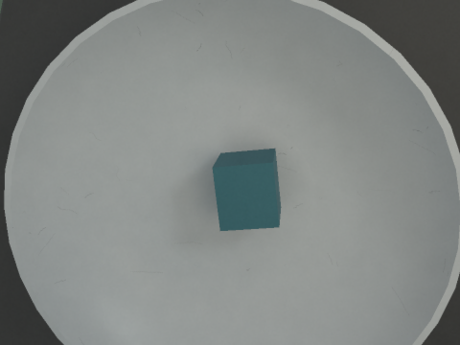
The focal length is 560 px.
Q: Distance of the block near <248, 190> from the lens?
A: Around 236 mm.
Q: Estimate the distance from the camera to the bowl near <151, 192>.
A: Around 271 mm.
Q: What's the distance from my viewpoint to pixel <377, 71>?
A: Around 220 mm.
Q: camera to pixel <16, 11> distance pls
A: Around 259 mm.
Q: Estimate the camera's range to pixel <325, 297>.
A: Around 268 mm.
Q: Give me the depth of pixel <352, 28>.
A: Around 207 mm.
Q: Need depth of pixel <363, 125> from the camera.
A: Around 241 mm.
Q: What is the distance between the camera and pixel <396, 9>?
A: Around 241 mm.
